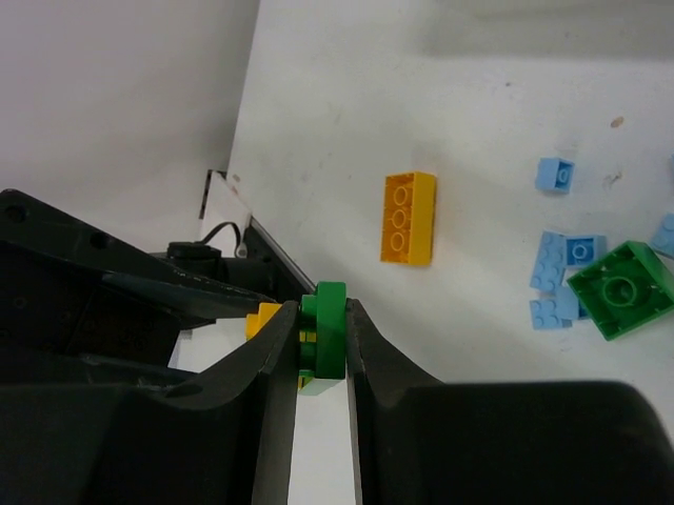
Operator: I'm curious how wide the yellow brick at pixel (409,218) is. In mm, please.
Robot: 36 millimetres.
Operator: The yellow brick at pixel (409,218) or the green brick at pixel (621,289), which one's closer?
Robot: The green brick.
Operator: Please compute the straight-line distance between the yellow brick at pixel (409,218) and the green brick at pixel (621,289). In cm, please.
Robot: 13.5 centimetres.
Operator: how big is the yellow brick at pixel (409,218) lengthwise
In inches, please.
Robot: 2.5 inches.
